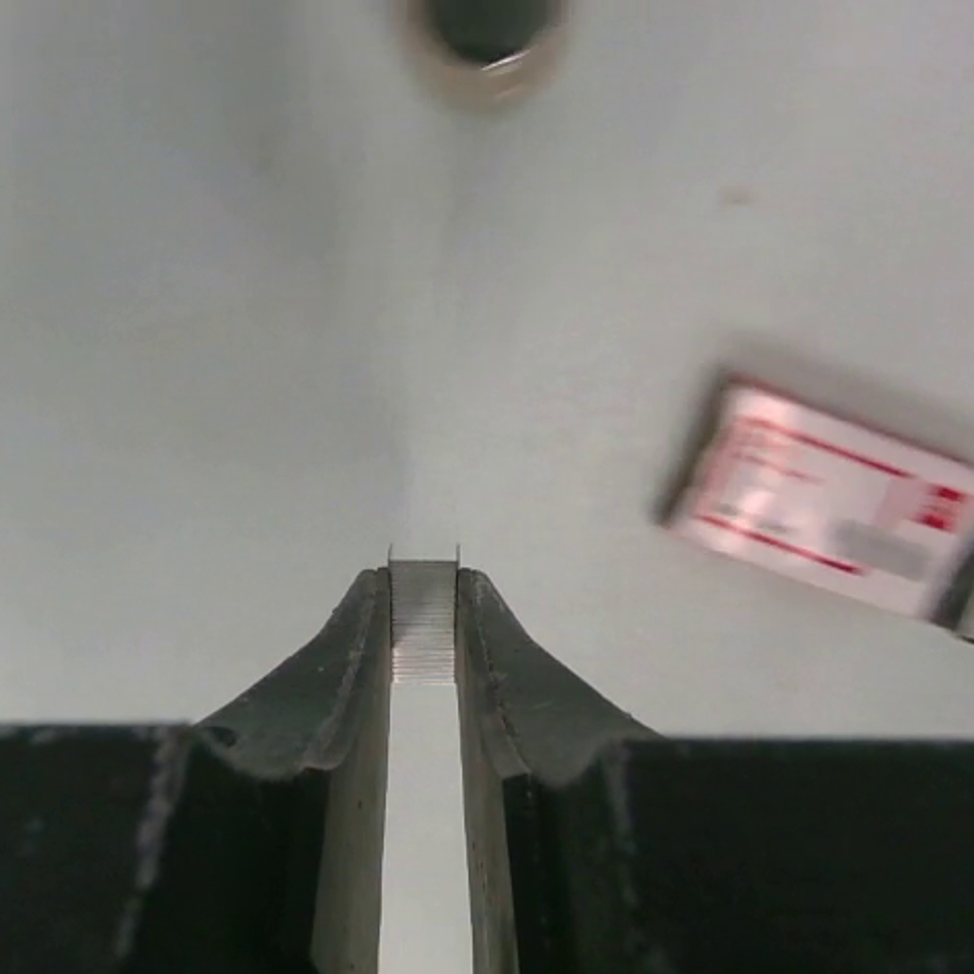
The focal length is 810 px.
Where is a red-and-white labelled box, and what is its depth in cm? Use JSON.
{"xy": [824, 500], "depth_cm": 18.5}
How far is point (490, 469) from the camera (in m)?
0.197
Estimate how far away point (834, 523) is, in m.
0.186
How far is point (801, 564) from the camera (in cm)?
18.9
